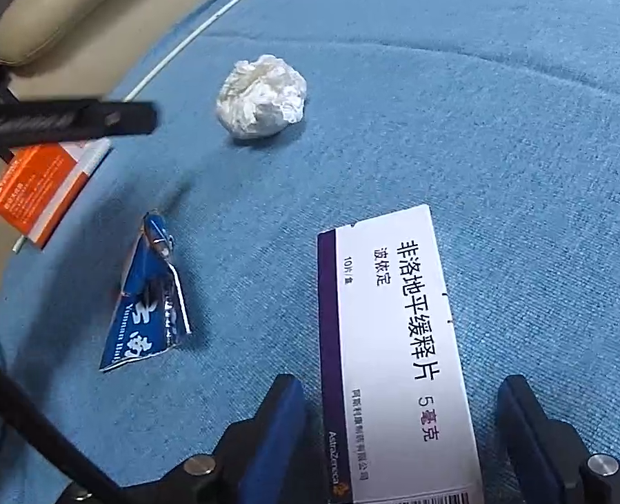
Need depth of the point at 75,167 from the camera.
37.5 centimeters
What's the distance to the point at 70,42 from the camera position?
53.2 centimeters
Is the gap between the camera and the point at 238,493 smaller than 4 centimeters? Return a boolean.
False
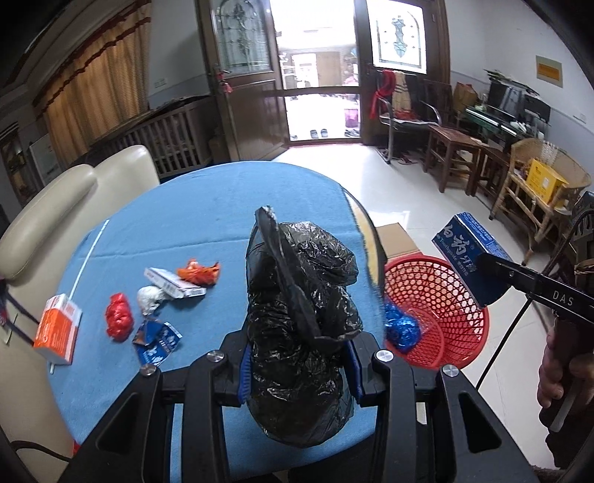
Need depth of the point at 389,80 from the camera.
169.5 centimeters
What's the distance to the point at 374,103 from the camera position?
189.2 centimeters
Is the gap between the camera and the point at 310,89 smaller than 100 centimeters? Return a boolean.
False
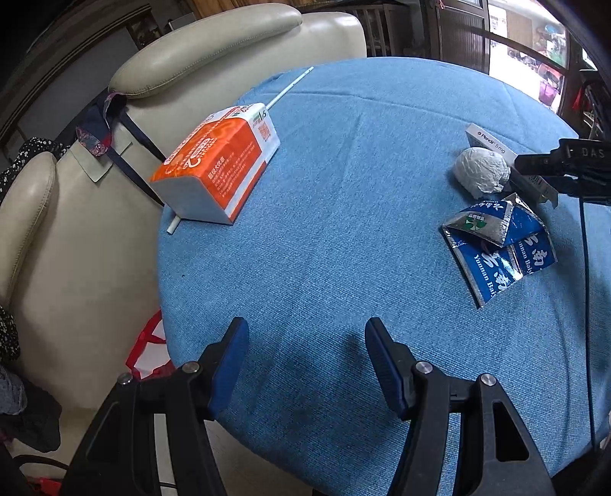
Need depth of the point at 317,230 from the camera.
19.5 centimeters
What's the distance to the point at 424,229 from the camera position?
17.1 centimeters
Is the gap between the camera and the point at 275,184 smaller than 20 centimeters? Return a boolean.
False
